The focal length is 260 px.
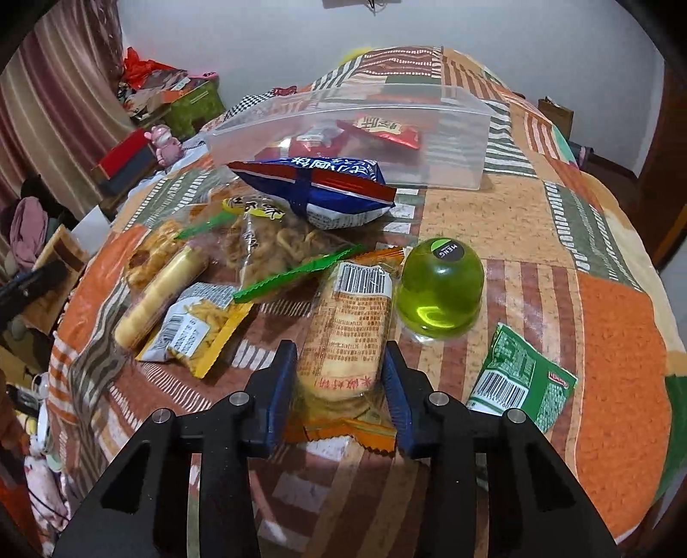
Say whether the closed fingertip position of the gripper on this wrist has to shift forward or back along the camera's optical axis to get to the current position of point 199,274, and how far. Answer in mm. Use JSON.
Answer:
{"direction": "forward", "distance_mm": 48}

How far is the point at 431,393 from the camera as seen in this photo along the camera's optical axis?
75 mm

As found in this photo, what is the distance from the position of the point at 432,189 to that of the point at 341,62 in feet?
5.006

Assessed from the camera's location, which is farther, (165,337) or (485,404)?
(165,337)

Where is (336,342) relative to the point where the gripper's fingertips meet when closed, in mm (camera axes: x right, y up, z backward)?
(-1, 13, 24)

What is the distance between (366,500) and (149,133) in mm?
1283

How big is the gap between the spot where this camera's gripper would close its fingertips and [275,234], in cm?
7.1

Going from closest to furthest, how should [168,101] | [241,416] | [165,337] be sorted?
[241,416], [165,337], [168,101]

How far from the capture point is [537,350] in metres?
0.110

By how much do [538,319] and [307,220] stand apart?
5.72 inches

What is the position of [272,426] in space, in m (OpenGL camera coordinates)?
(-0.018, -0.040, -0.067)

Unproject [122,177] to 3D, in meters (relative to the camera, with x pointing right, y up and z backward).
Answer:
(-0.914, 0.462, -0.790)

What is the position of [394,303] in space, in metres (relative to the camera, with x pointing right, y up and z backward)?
(0.032, -0.010, -0.143)

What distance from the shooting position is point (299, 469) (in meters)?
0.087

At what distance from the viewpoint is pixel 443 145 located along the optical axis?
6.80 inches

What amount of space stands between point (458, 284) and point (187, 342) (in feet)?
0.466

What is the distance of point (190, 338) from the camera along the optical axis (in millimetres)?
128

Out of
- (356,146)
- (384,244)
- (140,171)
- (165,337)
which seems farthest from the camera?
(140,171)

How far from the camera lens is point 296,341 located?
0.139 m

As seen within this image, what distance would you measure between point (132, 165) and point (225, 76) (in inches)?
39.83

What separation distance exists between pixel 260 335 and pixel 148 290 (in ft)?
0.311

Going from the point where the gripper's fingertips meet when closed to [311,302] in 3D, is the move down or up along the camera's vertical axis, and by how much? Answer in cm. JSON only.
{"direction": "up", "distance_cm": 2.6}

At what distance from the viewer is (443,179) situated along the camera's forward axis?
197 mm

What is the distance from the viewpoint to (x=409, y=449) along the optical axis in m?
0.061

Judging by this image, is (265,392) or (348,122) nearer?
(265,392)

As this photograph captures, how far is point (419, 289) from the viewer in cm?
12.7
